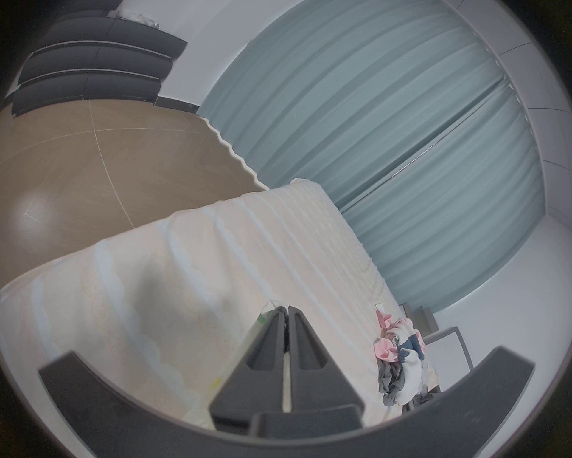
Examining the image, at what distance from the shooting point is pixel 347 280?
44.1 cm

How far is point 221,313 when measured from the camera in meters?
0.14

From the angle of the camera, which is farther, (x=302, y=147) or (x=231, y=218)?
(x=302, y=147)

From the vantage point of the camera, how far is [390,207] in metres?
1.06

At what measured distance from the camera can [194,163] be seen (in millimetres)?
875

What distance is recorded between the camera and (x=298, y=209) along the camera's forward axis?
47.0cm

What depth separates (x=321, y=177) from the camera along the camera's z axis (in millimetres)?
1173

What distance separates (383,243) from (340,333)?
3.823ft

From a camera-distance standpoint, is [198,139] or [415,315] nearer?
[198,139]

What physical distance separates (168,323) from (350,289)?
0.45 metres

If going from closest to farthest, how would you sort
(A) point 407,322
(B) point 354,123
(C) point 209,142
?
(A) point 407,322 → (B) point 354,123 → (C) point 209,142

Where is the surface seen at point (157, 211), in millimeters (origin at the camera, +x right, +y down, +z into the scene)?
(-544, -69, 536)

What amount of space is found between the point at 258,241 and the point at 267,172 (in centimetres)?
118.0

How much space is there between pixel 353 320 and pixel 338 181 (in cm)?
102.9

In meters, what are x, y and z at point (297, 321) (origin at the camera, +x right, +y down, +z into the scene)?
(0.006, 0.050, 0.075)

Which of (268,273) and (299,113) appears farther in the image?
(299,113)

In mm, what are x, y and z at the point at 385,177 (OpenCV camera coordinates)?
(729, -370, 976)

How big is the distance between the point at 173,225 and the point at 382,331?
2.191ft

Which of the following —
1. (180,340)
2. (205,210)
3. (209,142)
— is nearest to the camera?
(180,340)

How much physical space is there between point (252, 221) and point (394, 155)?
46.48 inches

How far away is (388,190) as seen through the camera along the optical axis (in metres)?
1.02

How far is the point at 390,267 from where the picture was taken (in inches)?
48.55

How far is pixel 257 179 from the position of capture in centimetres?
136.8
